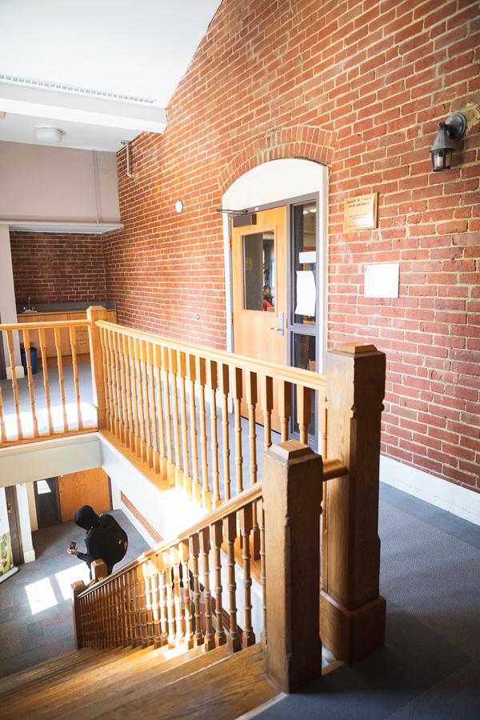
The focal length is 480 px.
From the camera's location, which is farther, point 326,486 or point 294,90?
point 294,90

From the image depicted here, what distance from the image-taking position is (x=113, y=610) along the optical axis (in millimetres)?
3723

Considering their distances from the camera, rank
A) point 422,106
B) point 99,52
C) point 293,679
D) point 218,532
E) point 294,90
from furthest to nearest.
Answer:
point 99,52 → point 294,90 → point 422,106 → point 218,532 → point 293,679

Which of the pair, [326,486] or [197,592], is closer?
[326,486]

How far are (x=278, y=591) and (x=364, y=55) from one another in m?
3.09

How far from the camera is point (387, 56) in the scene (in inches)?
113

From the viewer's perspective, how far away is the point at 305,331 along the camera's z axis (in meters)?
3.98

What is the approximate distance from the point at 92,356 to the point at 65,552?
466cm

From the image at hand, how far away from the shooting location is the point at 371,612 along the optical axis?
1.71 m

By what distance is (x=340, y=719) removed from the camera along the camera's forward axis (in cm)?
144

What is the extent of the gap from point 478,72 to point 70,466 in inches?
167

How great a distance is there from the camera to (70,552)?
18.2ft

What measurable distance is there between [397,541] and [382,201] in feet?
6.55

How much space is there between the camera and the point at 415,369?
2.94 metres

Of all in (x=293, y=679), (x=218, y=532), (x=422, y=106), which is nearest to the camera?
(x=293, y=679)

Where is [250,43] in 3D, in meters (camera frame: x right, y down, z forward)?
(0.08, -2.69, 4.09)

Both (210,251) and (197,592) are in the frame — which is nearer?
(197,592)

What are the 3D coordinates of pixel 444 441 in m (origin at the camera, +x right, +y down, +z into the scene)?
(1.20, 0.48, 2.82)

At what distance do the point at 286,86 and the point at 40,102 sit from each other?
2.79 m

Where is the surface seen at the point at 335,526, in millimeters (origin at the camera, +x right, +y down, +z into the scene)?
(337, 586, 1700)

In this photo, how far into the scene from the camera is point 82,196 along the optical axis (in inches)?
286

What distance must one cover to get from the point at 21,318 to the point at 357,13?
257 inches

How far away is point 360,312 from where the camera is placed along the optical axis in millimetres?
3285
